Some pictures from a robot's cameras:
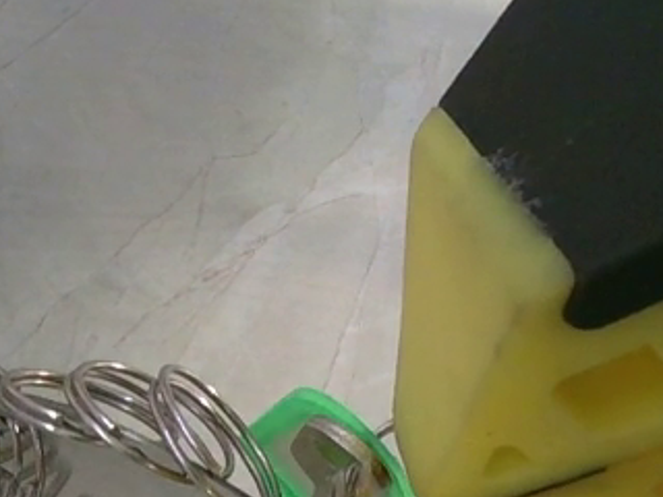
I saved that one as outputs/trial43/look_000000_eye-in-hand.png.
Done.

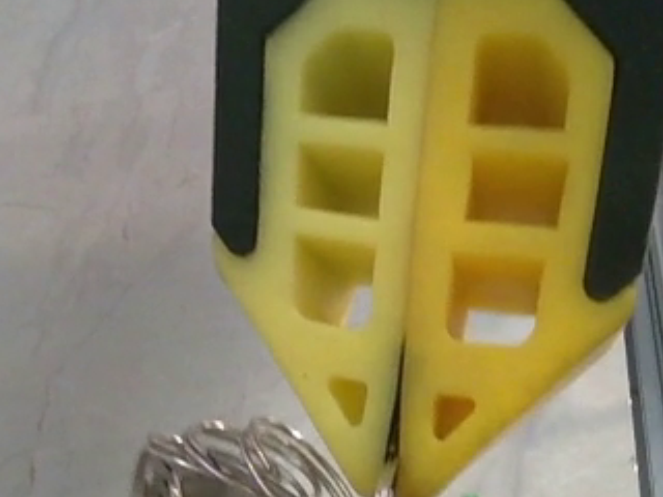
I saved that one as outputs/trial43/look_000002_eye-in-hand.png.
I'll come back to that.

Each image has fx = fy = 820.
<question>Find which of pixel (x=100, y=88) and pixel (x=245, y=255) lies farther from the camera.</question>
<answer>pixel (x=100, y=88)</answer>
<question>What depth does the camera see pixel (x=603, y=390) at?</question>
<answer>approximately 34.0 centimetres</answer>
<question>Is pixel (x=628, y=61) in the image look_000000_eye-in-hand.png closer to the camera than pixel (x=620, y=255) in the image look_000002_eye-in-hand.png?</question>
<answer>yes</answer>
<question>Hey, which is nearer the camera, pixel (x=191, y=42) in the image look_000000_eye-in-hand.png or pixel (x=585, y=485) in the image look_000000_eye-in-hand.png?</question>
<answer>pixel (x=585, y=485) in the image look_000000_eye-in-hand.png</answer>
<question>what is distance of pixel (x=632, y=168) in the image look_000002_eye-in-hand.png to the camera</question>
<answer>approximately 8.6 centimetres</answer>
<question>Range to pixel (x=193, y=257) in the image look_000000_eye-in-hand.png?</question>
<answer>approximately 28.6 centimetres</answer>
